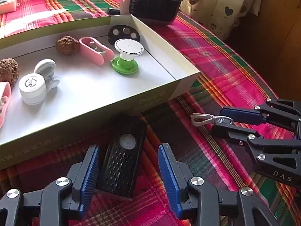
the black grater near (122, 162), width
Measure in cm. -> Close to 2.5 centimetres.
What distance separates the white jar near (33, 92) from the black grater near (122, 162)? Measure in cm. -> About 10.1 centimetres apart.
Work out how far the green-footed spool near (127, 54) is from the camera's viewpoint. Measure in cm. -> About 18.1 centimetres from the camera.
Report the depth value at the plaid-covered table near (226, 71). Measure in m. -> Roughly 0.274 metres.
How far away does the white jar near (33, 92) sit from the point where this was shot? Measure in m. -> Roughly 0.140 metres from the viewpoint.
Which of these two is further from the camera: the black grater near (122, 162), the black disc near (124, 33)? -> The more distant is the black disc.
